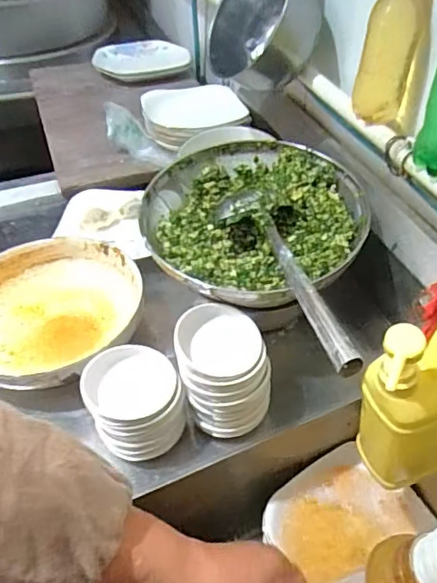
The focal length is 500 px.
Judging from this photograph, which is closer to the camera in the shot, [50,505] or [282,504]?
[50,505]

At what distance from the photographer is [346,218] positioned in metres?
0.62

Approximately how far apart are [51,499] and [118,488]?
0.04 metres

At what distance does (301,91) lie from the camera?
83.7 centimetres

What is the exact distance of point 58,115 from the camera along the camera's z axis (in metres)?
1.07

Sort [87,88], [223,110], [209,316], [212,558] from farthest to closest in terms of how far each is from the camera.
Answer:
1. [87,88]
2. [223,110]
3. [209,316]
4. [212,558]

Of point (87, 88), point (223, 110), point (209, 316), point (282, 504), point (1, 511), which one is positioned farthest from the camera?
point (87, 88)

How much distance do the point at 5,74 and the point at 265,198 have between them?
1015mm

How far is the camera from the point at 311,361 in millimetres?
625

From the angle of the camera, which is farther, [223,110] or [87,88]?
[87,88]

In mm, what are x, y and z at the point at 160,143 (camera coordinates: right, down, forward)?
(-101, -273, 926)

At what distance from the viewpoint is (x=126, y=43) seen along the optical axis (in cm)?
128.7

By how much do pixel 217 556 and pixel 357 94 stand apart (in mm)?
499

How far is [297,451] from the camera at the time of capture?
65.0cm

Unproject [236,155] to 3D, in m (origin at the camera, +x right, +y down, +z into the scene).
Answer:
(0.028, -0.195, 0.708)

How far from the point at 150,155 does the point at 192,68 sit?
41.2 centimetres

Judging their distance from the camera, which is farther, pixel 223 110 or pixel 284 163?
pixel 223 110

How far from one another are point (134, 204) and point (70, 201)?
0.351 ft

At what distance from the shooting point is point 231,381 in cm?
50.3

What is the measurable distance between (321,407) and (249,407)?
0.11m

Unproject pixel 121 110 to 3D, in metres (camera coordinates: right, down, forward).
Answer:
(-0.168, -0.325, 0.907)

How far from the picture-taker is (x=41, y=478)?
12.90 inches

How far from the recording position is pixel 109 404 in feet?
1.81
